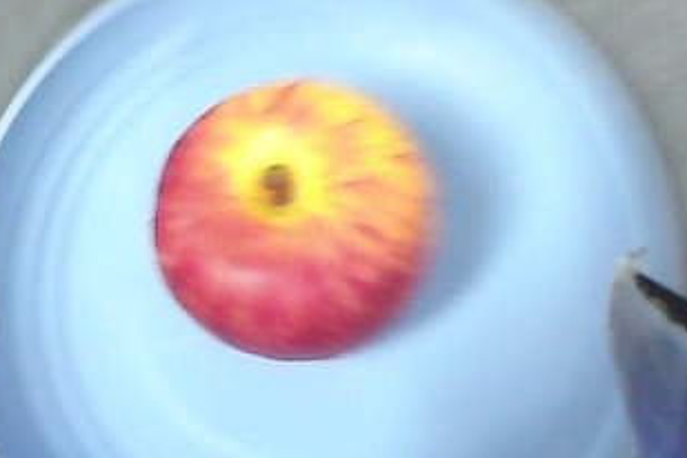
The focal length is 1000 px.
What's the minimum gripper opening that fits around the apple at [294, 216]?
The apple at [294, 216]: about 0.070 m.
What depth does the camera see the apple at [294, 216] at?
Somewhere near 0.239 m.
